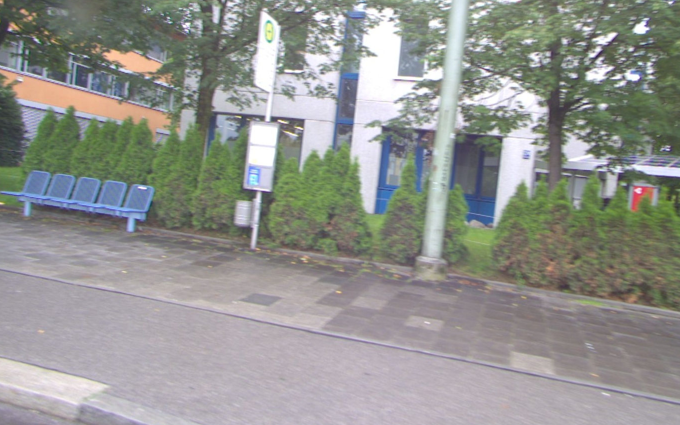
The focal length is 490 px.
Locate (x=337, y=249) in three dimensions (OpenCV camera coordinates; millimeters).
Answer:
(-18, 557, 7934)

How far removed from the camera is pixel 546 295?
6.57 m

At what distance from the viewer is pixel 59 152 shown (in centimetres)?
946

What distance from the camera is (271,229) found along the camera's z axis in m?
8.03

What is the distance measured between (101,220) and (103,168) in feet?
2.93

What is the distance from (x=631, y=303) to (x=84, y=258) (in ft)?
23.6

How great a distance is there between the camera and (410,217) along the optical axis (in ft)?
23.7

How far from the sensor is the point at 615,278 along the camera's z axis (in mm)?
6278

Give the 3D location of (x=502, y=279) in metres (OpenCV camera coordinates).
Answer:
(2.33, 0.93, 6.90)

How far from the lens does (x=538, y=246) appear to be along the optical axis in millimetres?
6595

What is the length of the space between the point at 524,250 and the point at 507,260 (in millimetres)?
282

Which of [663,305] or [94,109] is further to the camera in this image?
[94,109]

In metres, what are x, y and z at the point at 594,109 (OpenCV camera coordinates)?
(3.74, -1.46, 6.87)

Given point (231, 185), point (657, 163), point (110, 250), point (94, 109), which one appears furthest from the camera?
point (94, 109)

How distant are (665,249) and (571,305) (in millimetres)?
1427

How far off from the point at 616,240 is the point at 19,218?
9.75 metres

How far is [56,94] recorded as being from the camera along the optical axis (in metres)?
28.0

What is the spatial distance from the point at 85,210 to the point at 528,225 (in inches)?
286

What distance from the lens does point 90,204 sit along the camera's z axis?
8.49 meters

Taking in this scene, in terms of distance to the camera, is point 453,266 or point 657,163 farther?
point 657,163

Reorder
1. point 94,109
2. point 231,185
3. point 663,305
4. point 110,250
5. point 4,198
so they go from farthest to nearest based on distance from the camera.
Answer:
point 94,109 > point 4,198 > point 231,185 > point 110,250 > point 663,305

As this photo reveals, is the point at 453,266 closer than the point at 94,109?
Yes

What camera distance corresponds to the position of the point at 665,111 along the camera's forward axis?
688 cm
